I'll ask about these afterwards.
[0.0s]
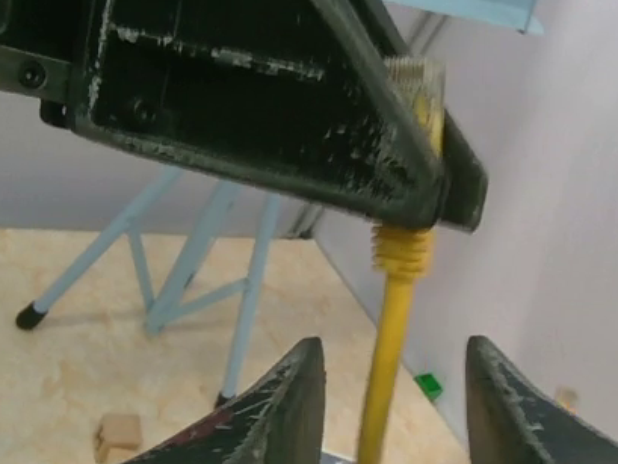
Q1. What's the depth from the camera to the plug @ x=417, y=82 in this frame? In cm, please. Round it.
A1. 13

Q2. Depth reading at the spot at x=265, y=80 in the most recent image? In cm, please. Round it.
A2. 13

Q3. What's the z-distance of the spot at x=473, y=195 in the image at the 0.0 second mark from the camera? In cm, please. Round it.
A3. 13

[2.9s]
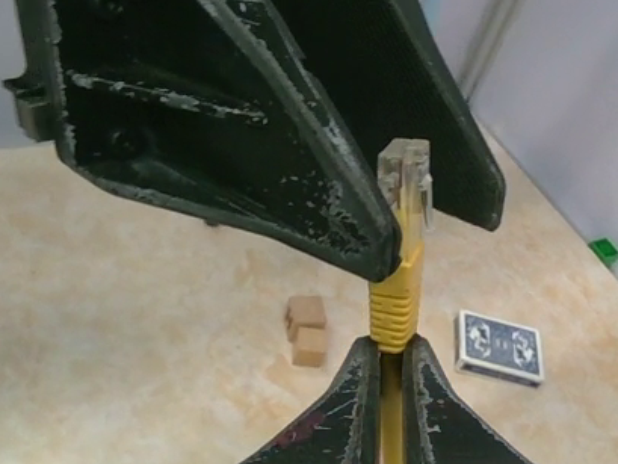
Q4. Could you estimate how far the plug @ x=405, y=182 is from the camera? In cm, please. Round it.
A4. 13

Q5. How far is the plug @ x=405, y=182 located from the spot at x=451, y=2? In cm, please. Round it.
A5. 82

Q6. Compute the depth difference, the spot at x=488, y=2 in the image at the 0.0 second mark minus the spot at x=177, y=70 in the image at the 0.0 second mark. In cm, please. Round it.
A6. 40

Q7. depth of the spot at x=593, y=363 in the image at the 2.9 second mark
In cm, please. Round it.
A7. 67

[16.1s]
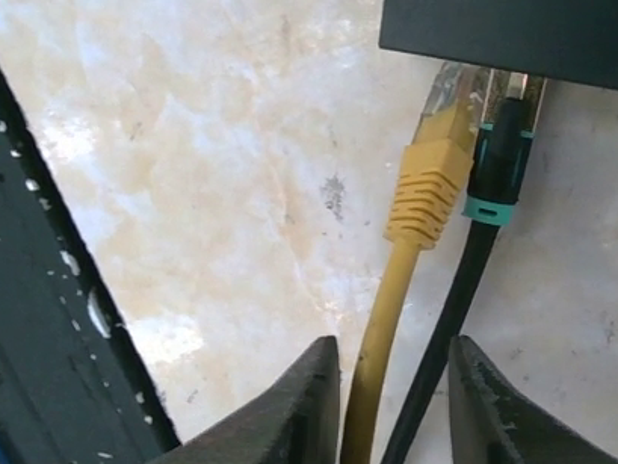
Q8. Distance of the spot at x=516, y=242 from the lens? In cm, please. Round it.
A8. 16

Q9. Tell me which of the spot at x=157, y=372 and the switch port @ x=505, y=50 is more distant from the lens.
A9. spot at x=157, y=372

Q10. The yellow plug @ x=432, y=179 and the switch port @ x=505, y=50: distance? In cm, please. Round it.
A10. 3

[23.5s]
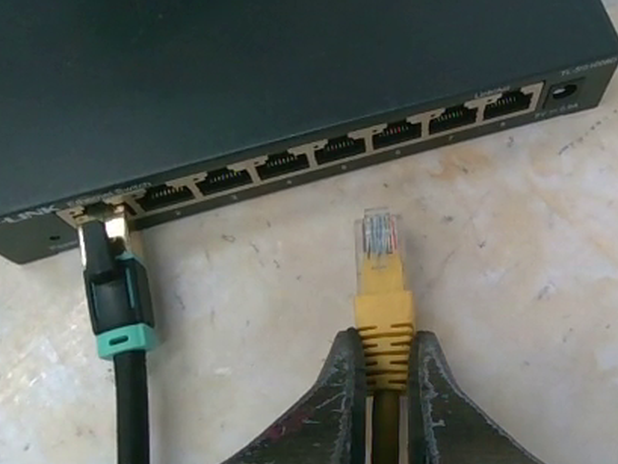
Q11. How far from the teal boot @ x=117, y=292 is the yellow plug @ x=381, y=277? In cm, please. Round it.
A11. 6

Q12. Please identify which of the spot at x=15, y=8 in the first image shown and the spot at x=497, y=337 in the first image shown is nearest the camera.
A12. spot at x=15, y=8 in the first image shown

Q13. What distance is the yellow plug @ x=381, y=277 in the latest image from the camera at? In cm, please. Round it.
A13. 15

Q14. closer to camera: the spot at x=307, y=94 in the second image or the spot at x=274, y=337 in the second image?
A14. spot at x=307, y=94 in the second image

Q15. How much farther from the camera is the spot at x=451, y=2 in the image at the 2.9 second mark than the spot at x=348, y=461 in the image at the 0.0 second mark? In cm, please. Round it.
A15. 20

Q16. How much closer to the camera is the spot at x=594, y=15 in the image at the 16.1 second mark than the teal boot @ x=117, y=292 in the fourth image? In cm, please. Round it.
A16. 4

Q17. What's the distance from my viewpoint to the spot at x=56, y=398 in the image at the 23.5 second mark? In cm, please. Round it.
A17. 16

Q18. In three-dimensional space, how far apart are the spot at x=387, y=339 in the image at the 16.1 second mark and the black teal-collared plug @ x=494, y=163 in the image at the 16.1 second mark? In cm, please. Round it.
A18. 4

